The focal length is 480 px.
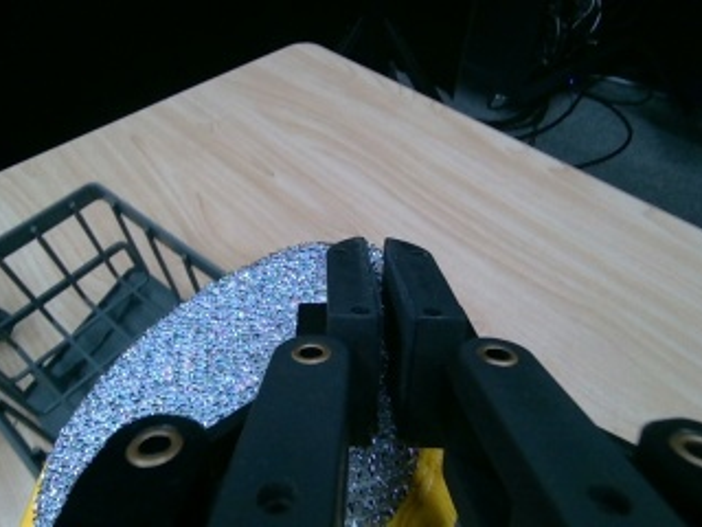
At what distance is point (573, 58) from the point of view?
1.508m

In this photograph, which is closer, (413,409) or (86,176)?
(413,409)

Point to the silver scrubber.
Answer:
(200,363)

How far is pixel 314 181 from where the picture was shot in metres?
0.376

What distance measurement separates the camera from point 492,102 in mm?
1525

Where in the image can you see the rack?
(36, 286)

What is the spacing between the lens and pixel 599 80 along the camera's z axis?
1.657 m

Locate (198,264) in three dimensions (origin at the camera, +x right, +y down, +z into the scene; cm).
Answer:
(-6.9, 0.1, 21.1)

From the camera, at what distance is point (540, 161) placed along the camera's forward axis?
388 mm

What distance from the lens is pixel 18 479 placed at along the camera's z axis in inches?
9.13

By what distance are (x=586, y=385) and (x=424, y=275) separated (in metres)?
0.212

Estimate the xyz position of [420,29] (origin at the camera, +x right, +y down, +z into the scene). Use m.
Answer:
(0.196, -0.668, 1.366)

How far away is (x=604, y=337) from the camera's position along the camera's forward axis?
0.281 metres

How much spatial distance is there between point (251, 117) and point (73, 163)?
15.9 centimetres

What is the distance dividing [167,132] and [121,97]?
56.7 centimetres

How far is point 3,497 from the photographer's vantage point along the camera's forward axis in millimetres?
227

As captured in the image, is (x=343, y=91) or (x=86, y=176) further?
(x=343, y=91)

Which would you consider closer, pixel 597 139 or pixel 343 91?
pixel 343 91

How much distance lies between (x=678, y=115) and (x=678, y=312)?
5.173 feet
